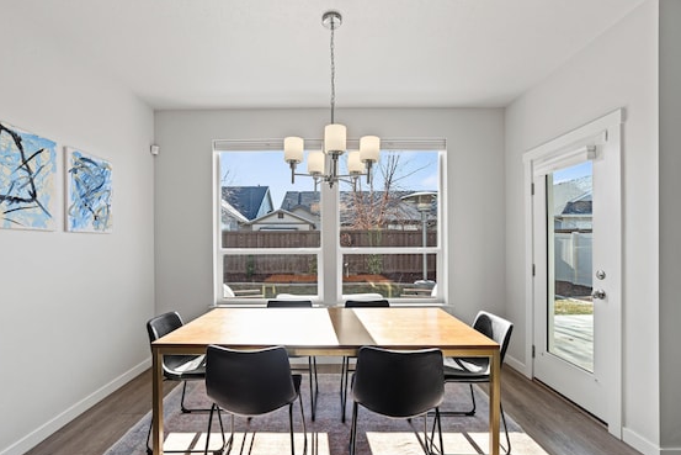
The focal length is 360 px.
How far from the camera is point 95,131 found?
300 cm

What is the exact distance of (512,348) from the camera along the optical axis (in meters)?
3.84

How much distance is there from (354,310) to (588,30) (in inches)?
103

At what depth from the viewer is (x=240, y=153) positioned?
160 inches

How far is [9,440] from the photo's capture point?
208 centimetres

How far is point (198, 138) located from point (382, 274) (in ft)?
8.22

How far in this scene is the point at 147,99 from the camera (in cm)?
367

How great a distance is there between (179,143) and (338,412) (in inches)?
124

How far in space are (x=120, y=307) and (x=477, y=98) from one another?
158 inches

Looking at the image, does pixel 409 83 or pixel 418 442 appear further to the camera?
pixel 409 83

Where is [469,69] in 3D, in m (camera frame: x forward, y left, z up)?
(3.20, -1.10, 1.34)

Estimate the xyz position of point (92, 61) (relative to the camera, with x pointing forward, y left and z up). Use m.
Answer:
(2.89, 1.97, 1.32)

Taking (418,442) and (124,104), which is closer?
(418,442)

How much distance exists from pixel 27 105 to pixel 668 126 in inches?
156

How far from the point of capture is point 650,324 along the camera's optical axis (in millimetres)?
2256

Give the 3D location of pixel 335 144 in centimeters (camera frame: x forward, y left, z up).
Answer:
(224, 3, 50)

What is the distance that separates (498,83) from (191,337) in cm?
335

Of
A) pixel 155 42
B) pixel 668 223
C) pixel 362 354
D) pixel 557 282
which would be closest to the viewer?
pixel 362 354

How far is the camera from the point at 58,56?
8.57 ft

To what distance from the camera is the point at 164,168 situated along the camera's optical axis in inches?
155

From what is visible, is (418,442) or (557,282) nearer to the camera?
(418,442)

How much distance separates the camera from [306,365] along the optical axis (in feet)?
12.9

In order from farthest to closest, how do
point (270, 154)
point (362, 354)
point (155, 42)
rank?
point (270, 154), point (155, 42), point (362, 354)
